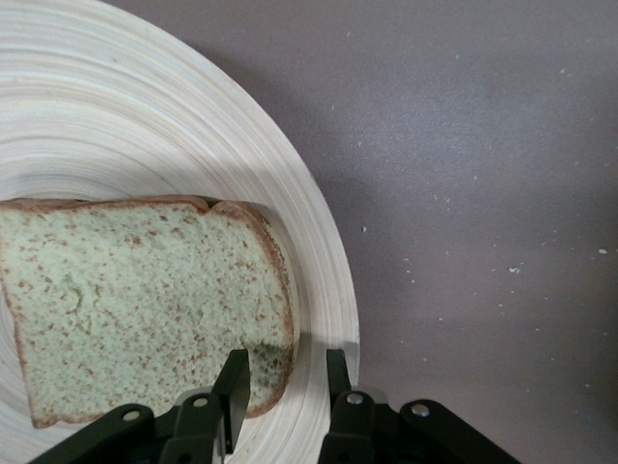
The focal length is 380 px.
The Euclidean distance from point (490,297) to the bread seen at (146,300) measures 17.2 cm.
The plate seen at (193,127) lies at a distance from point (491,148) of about 14.1 cm.
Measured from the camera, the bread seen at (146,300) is 17.1 cm away.
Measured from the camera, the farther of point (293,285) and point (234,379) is point (293,285).
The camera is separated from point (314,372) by 17.4 cm.
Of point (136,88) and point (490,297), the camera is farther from point (490,297).
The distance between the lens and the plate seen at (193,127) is 16.0 cm.
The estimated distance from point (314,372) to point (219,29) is 16.7 cm.
